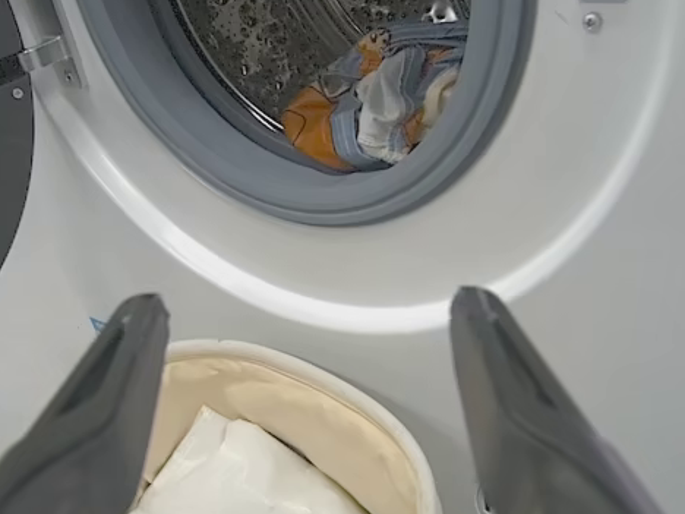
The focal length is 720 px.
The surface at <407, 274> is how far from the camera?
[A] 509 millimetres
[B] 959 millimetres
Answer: A
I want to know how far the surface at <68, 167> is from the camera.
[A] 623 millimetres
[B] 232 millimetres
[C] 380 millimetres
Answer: A
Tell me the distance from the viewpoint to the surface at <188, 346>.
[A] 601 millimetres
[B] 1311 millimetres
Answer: A
